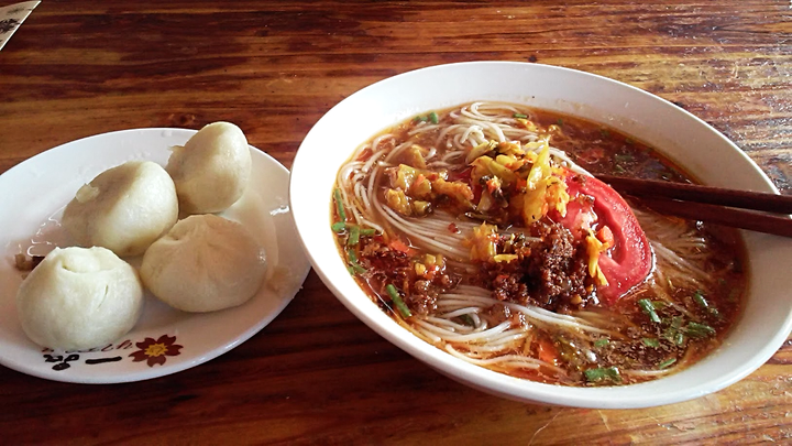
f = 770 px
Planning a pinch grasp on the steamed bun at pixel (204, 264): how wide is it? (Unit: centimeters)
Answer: About 5.1 cm, judging by the image.
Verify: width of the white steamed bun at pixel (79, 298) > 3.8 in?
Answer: no
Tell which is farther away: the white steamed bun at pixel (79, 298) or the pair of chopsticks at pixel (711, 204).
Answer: The farther one is the pair of chopsticks.
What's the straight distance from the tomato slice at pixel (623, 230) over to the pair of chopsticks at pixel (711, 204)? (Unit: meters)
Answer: Roughly 0.045 m in a straight line.
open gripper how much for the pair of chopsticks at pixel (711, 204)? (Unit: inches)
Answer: About 0.6 in, judging by the image.
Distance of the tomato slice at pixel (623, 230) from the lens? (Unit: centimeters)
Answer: Approximately 33.9 cm.
